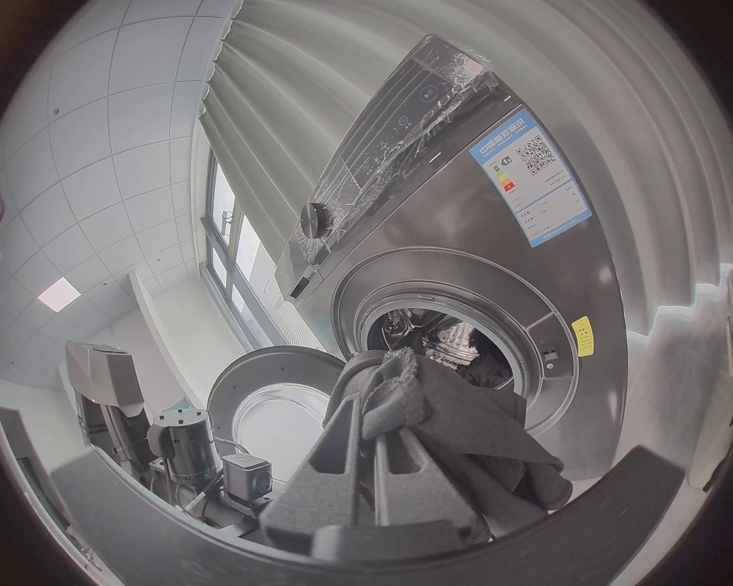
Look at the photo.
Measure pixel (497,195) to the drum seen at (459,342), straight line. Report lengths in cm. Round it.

57 cm

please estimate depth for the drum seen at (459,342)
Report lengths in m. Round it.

0.62 m

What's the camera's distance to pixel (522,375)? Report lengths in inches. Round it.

8 in

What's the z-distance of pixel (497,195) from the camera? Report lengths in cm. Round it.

15 cm

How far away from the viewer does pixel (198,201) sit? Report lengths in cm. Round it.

203 cm

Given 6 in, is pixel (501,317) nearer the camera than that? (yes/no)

no

